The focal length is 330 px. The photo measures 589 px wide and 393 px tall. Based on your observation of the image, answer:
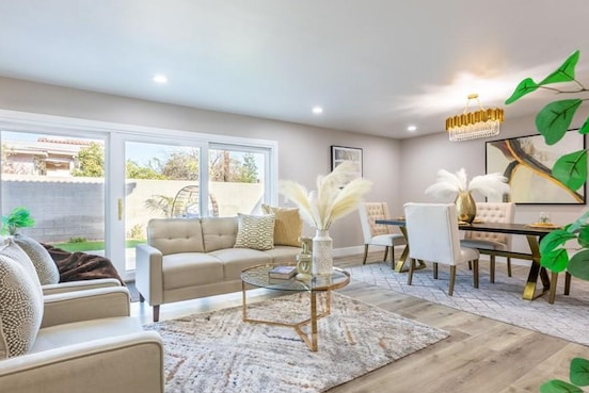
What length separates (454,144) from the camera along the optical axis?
19.4ft

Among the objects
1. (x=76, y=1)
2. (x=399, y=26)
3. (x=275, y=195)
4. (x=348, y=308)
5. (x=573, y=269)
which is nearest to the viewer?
(x=573, y=269)

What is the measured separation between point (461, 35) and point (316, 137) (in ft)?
10.4

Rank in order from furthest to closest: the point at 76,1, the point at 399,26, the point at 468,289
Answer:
the point at 468,289, the point at 399,26, the point at 76,1

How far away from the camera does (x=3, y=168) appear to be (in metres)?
3.26

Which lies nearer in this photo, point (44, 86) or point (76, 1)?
point (76, 1)

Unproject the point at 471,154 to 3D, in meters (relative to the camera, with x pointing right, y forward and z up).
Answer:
(3.01, 5.69, 0.70)

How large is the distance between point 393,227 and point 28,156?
221 inches

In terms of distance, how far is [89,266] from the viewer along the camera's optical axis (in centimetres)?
245

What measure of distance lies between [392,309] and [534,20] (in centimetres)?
248

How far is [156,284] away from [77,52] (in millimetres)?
2058

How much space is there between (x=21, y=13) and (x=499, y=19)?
3232 millimetres

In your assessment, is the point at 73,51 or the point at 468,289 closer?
the point at 73,51

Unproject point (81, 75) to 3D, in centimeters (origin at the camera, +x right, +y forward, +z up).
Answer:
(-210, 316, 119)

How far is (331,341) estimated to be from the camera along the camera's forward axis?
2310 mm

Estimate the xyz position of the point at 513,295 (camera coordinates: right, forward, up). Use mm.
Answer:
(2280, 3450, -1038)

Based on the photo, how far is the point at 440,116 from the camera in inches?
195

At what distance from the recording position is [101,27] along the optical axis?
232 centimetres

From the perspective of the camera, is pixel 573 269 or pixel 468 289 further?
pixel 468 289

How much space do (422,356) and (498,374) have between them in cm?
42

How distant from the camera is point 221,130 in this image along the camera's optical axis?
15.0 ft

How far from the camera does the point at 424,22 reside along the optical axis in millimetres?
2359

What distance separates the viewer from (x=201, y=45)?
2.62m
